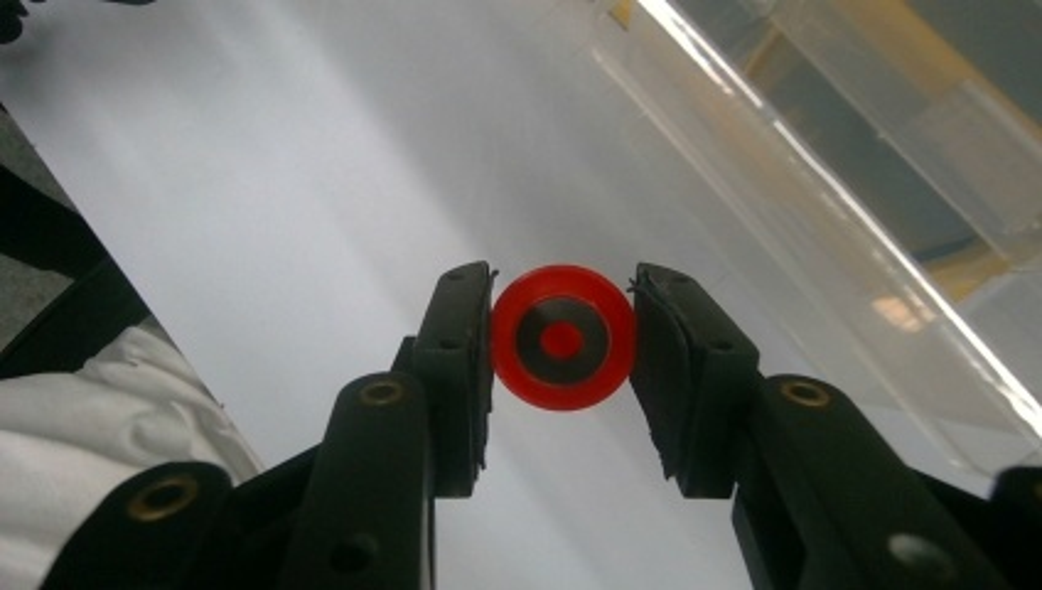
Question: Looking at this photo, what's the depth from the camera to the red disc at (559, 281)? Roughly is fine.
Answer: Maybe 88 mm.

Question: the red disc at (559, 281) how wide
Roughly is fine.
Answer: I'd say 24 mm.

